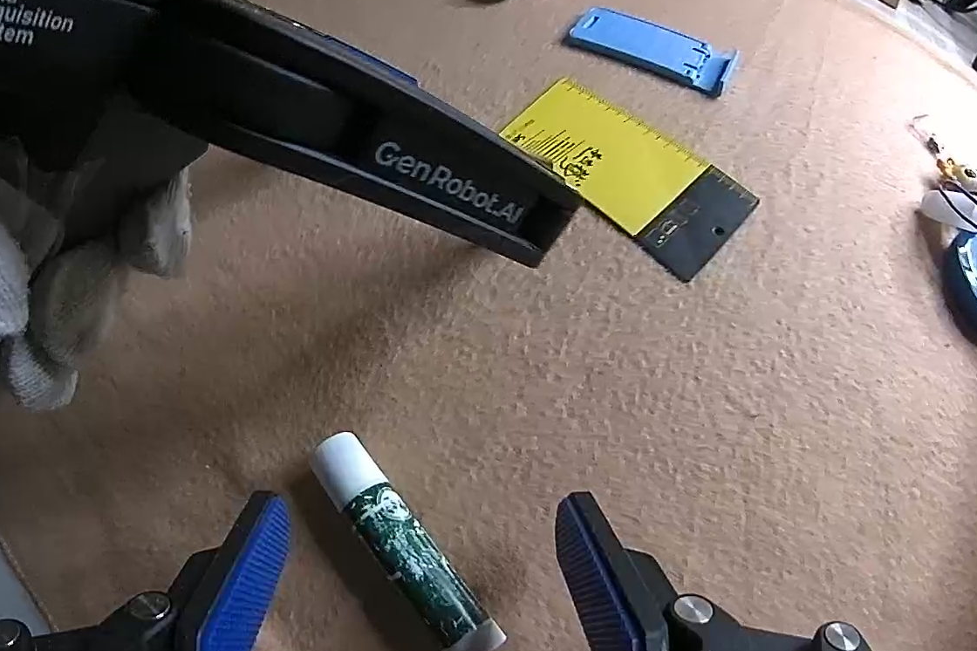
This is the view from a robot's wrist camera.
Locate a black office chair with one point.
I can't answer that: there isn't a black office chair in the photo.
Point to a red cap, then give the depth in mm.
This photo doesn't show any red cap.
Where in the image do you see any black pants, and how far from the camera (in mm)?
This photo doesn't show any black pants.
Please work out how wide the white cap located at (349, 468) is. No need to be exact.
Looks like 15 millimeters.
